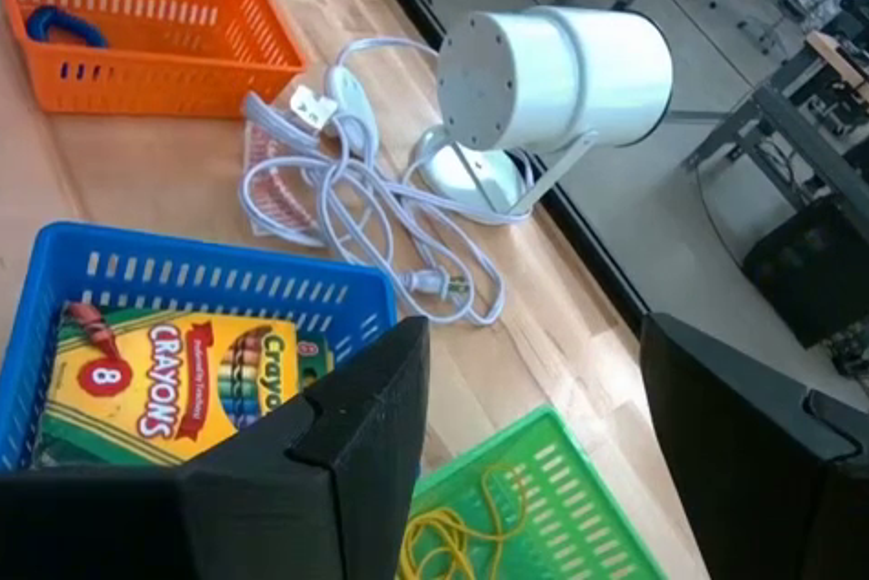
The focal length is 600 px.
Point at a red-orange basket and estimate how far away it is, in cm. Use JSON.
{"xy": [176, 4], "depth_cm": 40.8}
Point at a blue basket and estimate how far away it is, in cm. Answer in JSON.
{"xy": [99, 266], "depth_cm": 25.2}
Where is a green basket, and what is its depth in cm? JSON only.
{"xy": [579, 542], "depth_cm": 31.9}
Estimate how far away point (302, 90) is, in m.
0.359
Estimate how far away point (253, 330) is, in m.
0.282
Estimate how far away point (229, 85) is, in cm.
36.0
